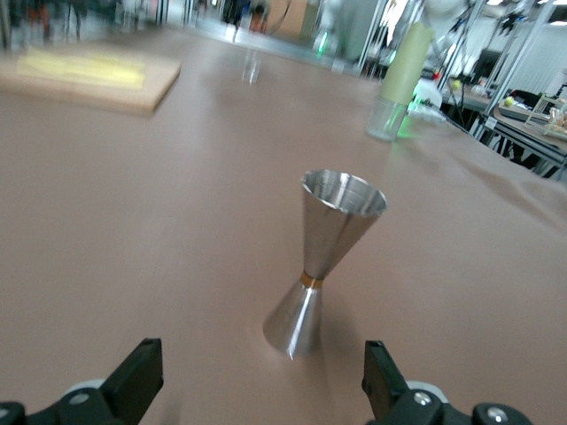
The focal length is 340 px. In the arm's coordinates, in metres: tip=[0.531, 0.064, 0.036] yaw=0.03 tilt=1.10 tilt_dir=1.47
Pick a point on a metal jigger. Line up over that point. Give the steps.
Metal jigger: pixel (349, 216)
Going straight down, the gripper lands at: (247, 401)
Error right in the image ≈ 0.028 m
Error up in the image ≈ 0.035 m
Image right, in the arm's axes = (cos(yaw), sin(yaw)) = (cos(0.03), sin(0.03)) = (1.000, 0.030)
Image up, in the arm's axes = (-sin(yaw), cos(yaw)) = (-0.030, 1.000)
Move = error right · image right + error up · image up = 0.028 · (1.000, 0.030) + 0.035 · (-0.030, 1.000) = (0.027, 0.036) m
Target = tip + move = (0.531, 0.064) + (0.027, 0.036) = (0.558, 0.100) m
Distance to move = √(0.027² + 0.036²) = 0.045 m
Lined up before the move (within 0.02 m)? 0.045 ≥ 0.02, so no
